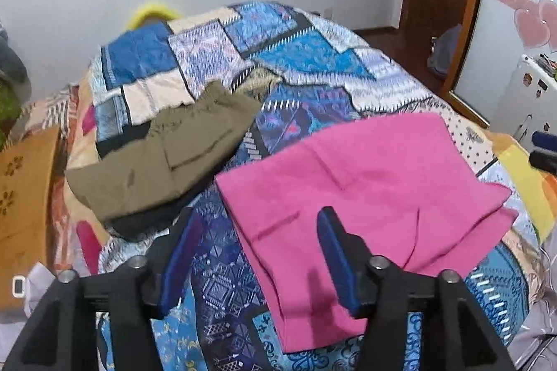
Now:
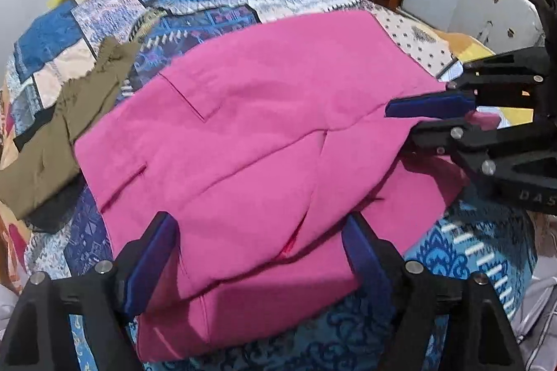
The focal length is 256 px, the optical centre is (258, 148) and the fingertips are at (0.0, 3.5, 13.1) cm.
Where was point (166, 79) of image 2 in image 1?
[313, 153]
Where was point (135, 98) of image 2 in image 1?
[283, 158]
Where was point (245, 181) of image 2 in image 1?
[373, 236]
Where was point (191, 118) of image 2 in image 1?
[331, 184]
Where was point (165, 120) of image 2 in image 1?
[310, 182]
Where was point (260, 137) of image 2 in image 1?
[381, 210]
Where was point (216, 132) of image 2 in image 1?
[350, 199]
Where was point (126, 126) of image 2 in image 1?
[277, 179]
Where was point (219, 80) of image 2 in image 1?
[353, 162]
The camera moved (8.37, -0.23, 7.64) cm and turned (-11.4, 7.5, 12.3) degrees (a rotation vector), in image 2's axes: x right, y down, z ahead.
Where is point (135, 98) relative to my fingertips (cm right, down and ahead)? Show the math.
Match in image 1: (283, 158)
Lens distortion: too large to triangulate
Depth ≈ 17.6 cm
Right of the camera ≈ -9.4 cm
Down from the camera ≈ -3.8 cm
From the fingertips = (right, down, depth) - fingertips = (-9.4, -3.8, 17.6) - (0.0, 3.5, 13.1) = (-9.4, -7.3, 4.5) cm
Between the fingers? no
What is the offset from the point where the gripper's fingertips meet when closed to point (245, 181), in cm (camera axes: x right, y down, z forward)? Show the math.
Match in image 1: (373, 236)
Lens distortion: too large to triangulate
Depth ≈ 12.3 cm
Right of the camera = (x - centre x) × depth / focal length = (245 - 258) × 12.3 / 256 = -0.6 cm
Down from the camera = (y - centre y) × depth / focal length = (181 - 148) × 12.3 / 256 = 1.6 cm
From the fingertips = (right, down, depth) - fingertips = (-0.6, 1.6, 12.3) - (0.0, 3.5, 13.1) = (-0.6, -1.9, -0.8) cm
Between the fingers? no
